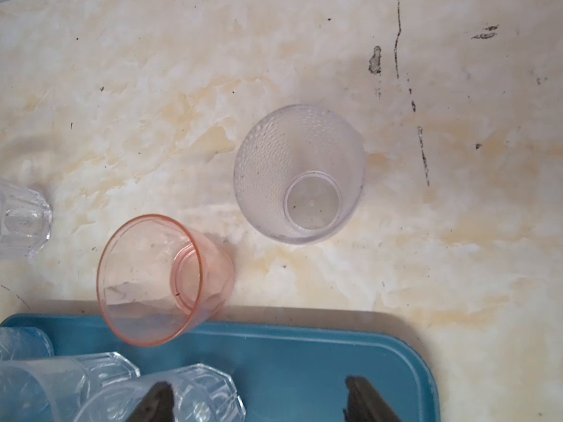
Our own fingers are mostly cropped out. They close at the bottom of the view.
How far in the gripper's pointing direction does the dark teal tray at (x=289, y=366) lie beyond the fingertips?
4.2 in
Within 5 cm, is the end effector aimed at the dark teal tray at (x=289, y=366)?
no
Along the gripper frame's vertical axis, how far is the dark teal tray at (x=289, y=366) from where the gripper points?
down by 4.1 in
